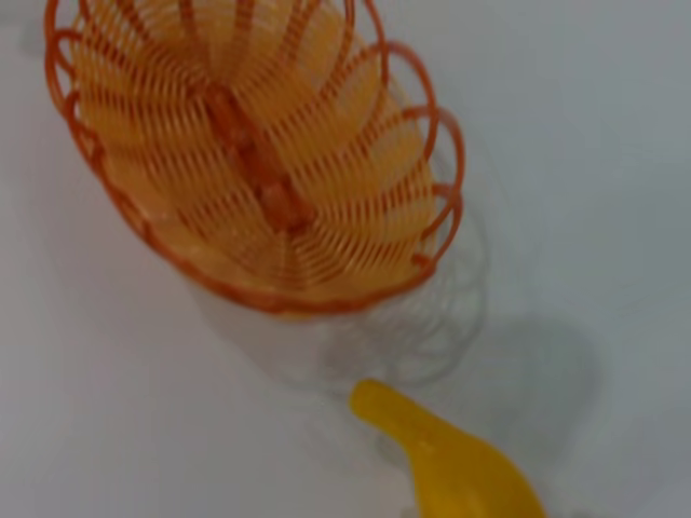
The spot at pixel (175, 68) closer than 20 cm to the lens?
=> No.
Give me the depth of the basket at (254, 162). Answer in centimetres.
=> 26.9 cm.
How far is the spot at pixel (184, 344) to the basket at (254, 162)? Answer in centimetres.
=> 8.0 cm.
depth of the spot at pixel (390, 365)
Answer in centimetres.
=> 24.4 cm.
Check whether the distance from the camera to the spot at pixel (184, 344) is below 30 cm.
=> Yes.
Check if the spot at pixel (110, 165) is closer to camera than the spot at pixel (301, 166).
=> Yes.
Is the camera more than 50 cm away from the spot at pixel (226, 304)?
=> No.
